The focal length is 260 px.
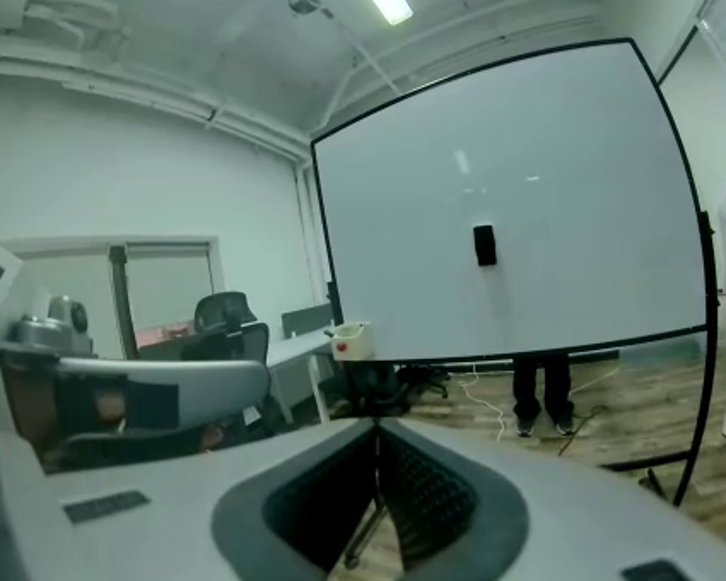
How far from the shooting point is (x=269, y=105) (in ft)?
7.84

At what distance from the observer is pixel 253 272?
234.7 centimetres

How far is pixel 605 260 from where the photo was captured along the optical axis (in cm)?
51.4

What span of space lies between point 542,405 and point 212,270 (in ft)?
9.40

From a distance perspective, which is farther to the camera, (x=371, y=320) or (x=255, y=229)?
(x=255, y=229)

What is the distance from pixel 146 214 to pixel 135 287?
1.830ft

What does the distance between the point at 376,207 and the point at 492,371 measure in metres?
2.40

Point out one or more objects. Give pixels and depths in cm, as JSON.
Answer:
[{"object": "eraser", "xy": [485, 248], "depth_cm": 64.6}]

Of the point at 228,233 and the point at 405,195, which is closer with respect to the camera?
the point at 405,195

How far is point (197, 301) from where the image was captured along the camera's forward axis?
1978 mm

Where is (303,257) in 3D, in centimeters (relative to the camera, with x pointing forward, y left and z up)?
(285.3, 67.3, 37.5)

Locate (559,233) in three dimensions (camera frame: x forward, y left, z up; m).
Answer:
(0.570, -0.515, 0.152)

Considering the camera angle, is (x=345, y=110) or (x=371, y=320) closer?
(x=371, y=320)

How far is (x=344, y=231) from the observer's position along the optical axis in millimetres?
899

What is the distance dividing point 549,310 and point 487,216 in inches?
12.14

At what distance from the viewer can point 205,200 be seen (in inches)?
78.88

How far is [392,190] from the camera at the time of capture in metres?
0.79

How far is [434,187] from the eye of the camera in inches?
28.57
